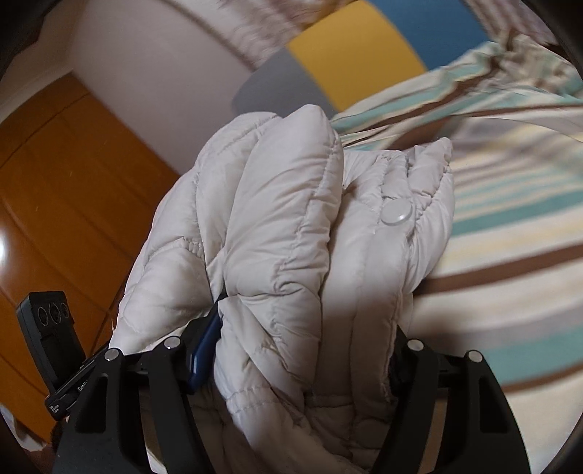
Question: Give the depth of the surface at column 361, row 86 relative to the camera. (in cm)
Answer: 61.1 cm

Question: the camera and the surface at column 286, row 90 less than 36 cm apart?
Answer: no

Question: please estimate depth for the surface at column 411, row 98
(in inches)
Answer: 20.6 in

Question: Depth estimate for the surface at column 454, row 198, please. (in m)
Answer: 0.166 m

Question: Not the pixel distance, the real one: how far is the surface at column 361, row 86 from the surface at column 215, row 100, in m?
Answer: 0.880 m

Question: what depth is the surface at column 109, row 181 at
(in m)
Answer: 1.121 m

